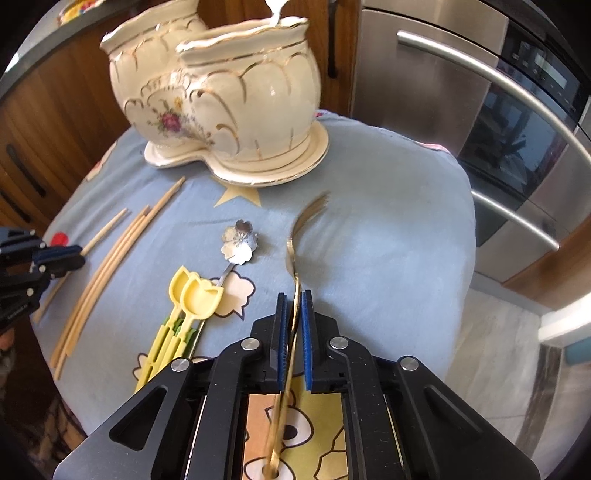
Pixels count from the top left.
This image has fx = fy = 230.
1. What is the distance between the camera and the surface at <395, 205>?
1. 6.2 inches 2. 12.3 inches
1
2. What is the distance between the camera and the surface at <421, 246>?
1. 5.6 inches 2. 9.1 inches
1
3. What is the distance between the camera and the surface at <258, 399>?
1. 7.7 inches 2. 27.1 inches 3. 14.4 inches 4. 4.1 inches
4
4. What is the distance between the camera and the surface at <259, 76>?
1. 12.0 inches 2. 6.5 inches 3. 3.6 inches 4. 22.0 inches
3
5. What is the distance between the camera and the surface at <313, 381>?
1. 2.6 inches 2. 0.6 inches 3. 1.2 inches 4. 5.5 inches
1
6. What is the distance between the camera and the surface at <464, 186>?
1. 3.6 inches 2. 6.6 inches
2
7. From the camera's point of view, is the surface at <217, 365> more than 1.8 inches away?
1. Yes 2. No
1
